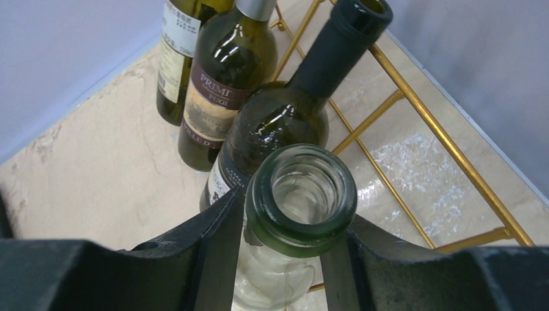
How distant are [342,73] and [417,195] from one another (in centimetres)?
22.7

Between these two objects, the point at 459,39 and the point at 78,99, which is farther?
the point at 78,99

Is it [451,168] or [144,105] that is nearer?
[451,168]

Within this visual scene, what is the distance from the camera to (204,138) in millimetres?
306

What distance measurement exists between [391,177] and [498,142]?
128mm

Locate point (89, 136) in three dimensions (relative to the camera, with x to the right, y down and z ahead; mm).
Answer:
(-338, -41, 493)

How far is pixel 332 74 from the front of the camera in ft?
0.536

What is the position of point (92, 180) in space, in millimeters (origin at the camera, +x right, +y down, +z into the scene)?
(-316, 35, 470)

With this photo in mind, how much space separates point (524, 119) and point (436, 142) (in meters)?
0.085

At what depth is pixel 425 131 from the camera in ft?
1.117

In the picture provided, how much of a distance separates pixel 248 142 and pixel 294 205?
0.357 feet

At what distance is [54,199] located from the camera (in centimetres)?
48.4

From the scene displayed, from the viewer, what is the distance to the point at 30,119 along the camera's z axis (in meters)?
0.534

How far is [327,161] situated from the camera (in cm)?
10.4

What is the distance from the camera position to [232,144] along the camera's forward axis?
8.87 inches

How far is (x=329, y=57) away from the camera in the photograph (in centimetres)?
15.5

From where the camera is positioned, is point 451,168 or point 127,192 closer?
point 451,168

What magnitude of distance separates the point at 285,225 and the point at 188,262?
0.036 meters

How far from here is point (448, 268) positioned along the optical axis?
0.120ft

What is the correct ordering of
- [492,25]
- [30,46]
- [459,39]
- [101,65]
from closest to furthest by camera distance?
1. [492,25]
2. [459,39]
3. [30,46]
4. [101,65]

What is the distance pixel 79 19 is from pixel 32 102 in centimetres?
19.5

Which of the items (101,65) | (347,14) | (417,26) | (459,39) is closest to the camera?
(347,14)

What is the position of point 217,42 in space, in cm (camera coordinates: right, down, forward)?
(-5.1, -9.6, 23.0)
